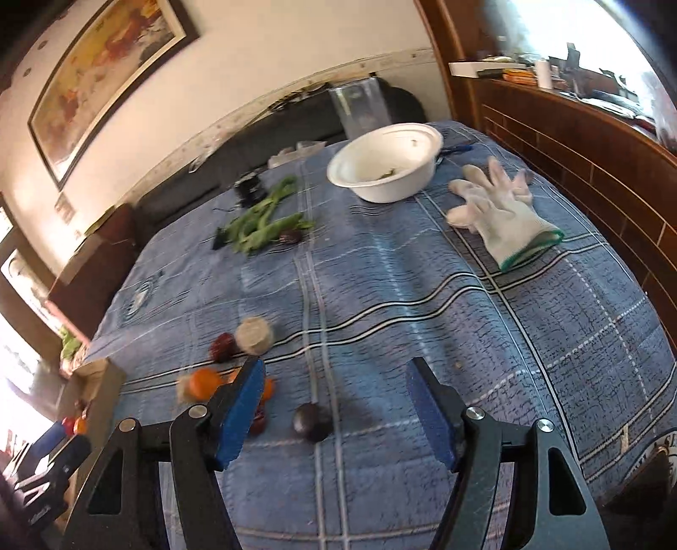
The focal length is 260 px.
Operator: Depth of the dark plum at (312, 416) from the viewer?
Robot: approximately 148 mm
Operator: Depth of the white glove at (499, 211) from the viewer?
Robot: approximately 189 mm
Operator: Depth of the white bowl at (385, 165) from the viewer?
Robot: approximately 331 mm
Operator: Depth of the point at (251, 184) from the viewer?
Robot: approximately 444 mm
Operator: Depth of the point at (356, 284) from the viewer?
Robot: approximately 221 mm
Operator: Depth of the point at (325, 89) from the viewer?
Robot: approximately 1026 mm
